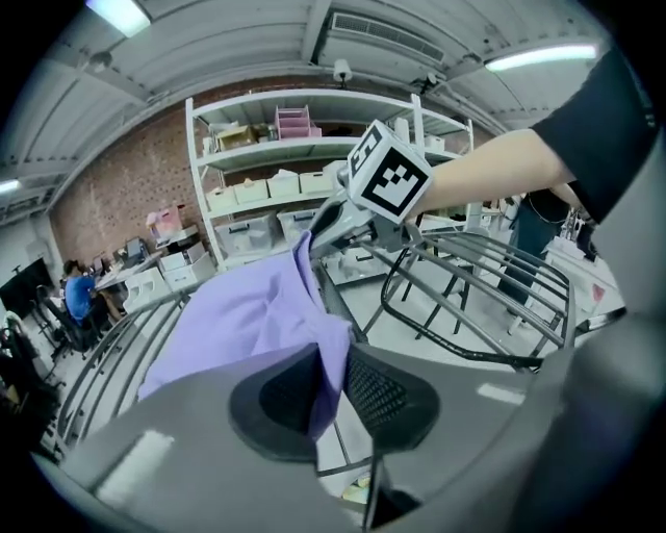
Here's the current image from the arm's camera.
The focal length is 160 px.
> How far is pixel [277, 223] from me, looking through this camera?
145.9 cm
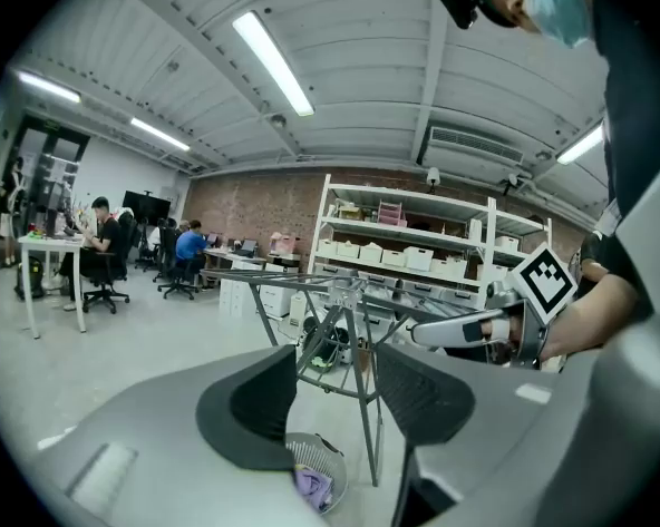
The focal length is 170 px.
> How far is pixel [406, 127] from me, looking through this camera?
174.2 cm
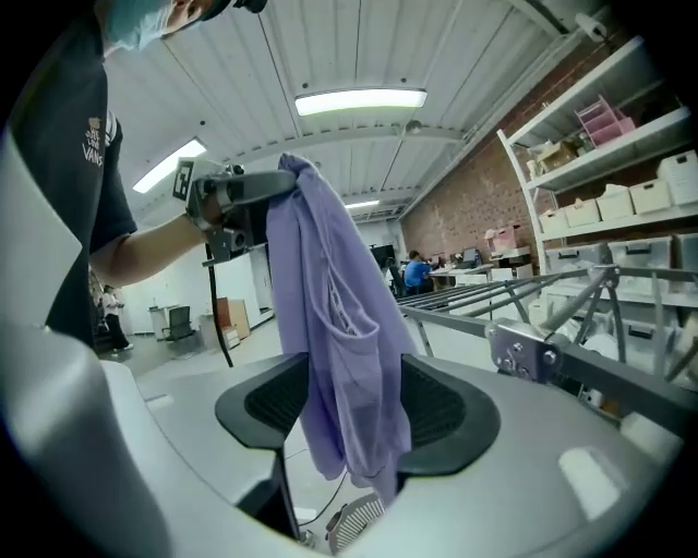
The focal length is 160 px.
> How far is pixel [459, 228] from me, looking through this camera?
262.8 cm
